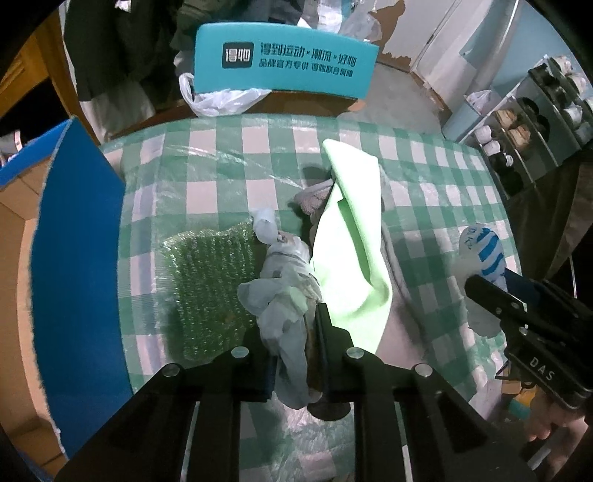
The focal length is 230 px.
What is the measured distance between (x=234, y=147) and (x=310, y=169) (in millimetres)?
88

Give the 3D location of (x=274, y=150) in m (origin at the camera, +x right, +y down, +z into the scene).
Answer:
(-0.023, -0.110, 0.235)

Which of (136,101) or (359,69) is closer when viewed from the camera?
(359,69)

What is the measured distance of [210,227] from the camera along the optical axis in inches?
7.73

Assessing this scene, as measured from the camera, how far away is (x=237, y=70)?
0.289m

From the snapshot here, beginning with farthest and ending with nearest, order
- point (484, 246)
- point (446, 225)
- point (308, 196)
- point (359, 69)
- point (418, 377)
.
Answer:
point (359, 69) → point (446, 225) → point (308, 196) → point (484, 246) → point (418, 377)

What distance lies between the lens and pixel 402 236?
0.255 m

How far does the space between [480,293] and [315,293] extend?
12.2cm

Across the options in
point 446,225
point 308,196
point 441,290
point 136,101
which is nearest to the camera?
point 308,196

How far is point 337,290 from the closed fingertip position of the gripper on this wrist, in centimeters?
4.7

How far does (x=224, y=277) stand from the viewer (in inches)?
6.89

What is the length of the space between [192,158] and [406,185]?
0.267 meters

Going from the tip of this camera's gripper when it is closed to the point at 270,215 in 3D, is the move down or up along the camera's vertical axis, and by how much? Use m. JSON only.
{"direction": "up", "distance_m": 0.067}

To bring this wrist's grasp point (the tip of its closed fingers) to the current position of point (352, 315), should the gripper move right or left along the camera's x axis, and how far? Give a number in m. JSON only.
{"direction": "right", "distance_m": 0.043}

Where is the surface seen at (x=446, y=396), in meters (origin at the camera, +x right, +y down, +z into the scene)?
(0.048, 0.046, 0.048)

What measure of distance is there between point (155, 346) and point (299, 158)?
0.237 meters

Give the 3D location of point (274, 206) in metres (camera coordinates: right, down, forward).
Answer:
(-0.021, -0.043, 0.222)

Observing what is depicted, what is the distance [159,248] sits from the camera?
0.561 feet

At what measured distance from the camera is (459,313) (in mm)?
237

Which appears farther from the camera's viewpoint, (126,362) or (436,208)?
(436,208)

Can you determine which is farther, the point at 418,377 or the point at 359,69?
the point at 359,69

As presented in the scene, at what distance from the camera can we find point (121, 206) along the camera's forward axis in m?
0.180

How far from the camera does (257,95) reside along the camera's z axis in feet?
1.093

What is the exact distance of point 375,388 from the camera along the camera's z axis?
0.057 meters

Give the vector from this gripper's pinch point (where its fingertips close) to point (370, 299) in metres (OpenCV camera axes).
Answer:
(0.056, 0.002, 0.029)

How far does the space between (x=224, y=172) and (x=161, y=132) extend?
0.099 metres

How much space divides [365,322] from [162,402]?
140 millimetres
